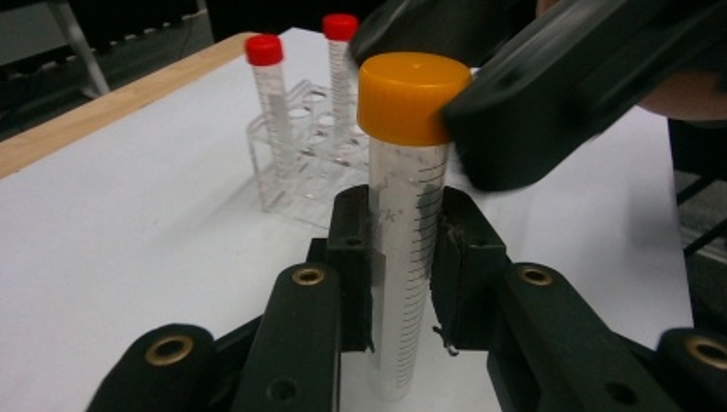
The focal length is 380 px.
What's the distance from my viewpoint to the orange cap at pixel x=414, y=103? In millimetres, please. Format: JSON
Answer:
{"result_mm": 61}
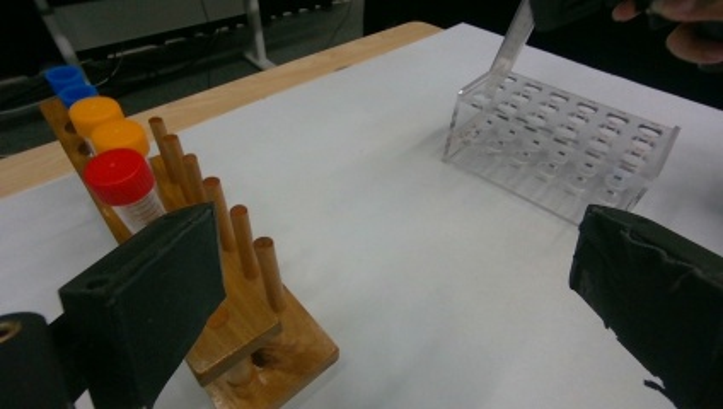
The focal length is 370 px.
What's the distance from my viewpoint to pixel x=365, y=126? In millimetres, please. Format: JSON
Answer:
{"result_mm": 398}
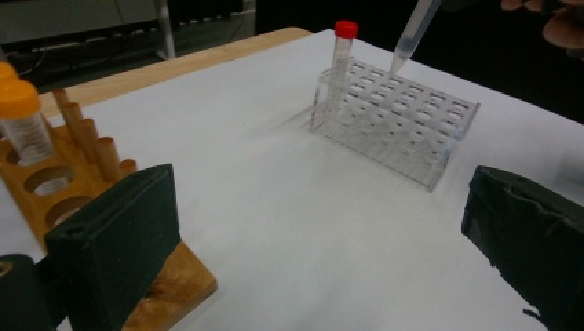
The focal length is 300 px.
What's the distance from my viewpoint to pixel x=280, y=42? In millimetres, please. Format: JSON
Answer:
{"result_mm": 626}
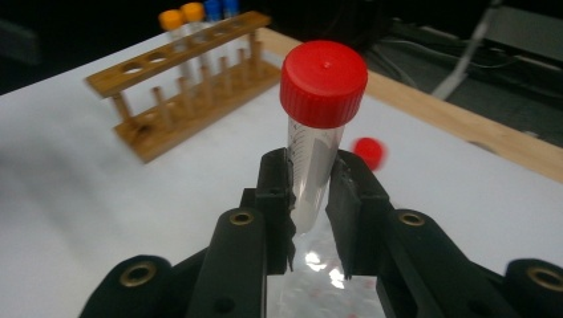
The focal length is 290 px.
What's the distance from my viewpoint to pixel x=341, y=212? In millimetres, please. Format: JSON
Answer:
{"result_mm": 85}
